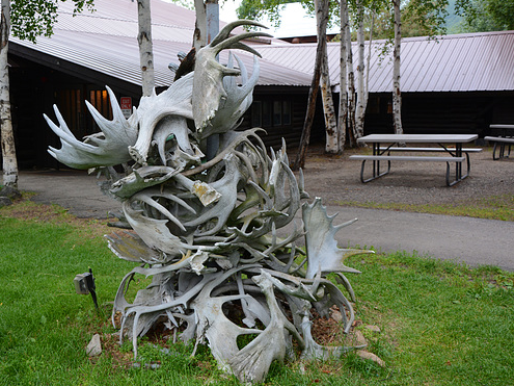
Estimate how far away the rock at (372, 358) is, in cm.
380.3
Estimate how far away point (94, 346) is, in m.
4.125
